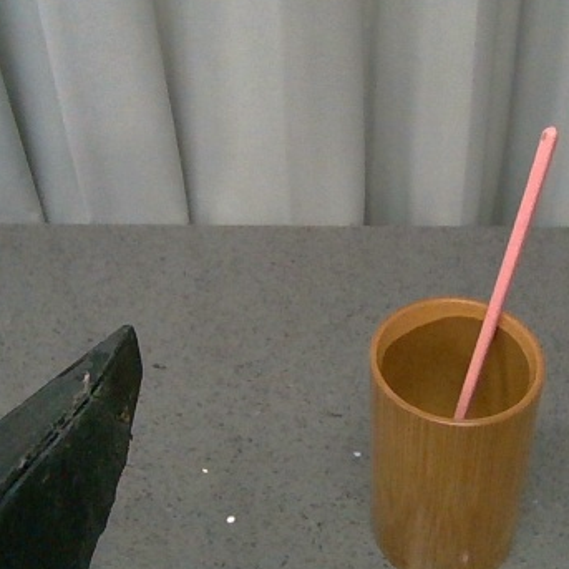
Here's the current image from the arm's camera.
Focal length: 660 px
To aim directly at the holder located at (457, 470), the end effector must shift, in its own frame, down.
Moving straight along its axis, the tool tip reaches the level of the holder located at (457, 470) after 114 mm.
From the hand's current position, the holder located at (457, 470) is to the right.
